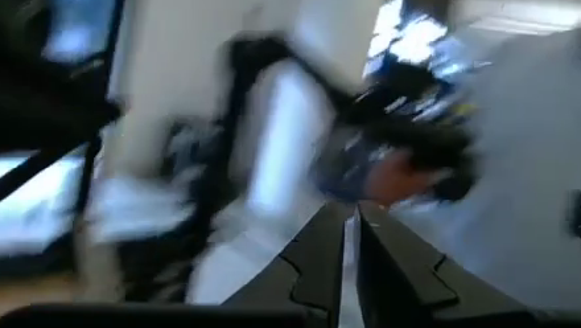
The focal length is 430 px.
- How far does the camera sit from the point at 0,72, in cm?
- 20.9 centimeters.
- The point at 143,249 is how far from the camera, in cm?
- 81.1 centimeters.
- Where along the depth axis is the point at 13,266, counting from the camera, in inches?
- 27.3 inches.
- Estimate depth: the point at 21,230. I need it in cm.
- 69.7 centimeters.
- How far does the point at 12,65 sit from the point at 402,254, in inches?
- 8.5 inches.
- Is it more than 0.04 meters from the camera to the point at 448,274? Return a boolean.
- True
